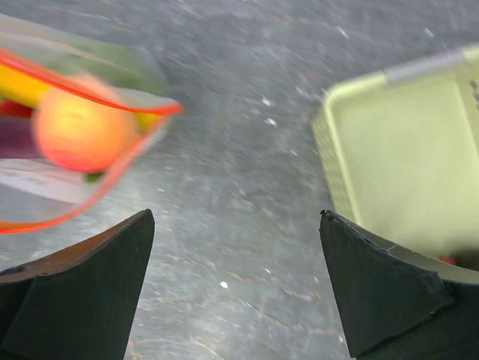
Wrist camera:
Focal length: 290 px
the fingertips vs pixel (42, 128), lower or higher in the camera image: lower
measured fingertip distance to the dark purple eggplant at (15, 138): 19.3 cm
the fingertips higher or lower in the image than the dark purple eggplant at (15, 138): lower
